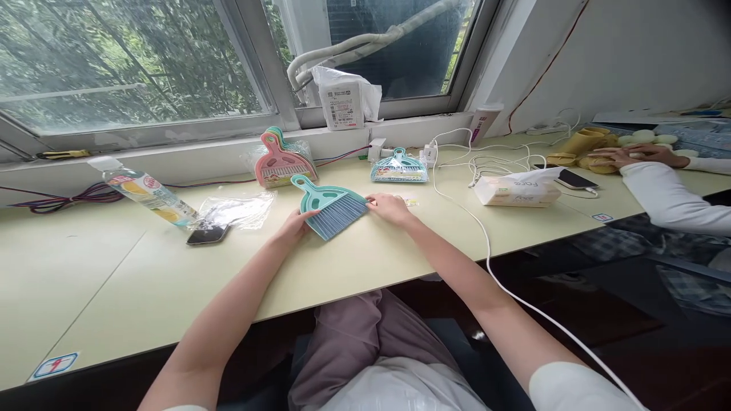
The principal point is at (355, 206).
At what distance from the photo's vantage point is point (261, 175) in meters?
0.533

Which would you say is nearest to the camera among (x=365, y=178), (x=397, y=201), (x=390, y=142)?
(x=397, y=201)

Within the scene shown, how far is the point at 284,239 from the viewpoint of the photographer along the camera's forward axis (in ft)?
1.121

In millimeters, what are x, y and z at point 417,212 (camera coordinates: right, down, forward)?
(151, 19, 445)

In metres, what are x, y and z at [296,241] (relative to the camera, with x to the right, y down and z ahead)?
(-0.125, 0.098, 0.386)

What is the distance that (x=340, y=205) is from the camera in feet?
1.432

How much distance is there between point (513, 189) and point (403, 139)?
0.438m

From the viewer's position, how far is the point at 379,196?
0.400 meters

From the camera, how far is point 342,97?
0.537 m

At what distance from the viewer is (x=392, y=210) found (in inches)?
14.31

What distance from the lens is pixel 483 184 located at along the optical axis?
47.3 cm

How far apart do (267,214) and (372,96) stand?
0.543 m

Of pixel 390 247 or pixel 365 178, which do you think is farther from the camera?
pixel 365 178

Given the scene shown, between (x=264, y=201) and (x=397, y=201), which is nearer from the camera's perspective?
(x=397, y=201)

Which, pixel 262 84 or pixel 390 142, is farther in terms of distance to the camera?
pixel 390 142

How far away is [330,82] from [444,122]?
1.521ft

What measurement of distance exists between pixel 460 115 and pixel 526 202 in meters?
0.526

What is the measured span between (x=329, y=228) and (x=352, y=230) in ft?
0.179

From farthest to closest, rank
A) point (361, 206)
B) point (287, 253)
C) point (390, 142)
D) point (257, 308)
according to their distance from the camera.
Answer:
point (390, 142) → point (361, 206) → point (287, 253) → point (257, 308)

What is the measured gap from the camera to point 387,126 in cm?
65.3

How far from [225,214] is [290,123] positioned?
446 mm

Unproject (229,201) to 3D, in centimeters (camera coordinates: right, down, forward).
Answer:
(-34.5, -1.8, 49.6)

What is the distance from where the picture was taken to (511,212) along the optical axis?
1.428 ft
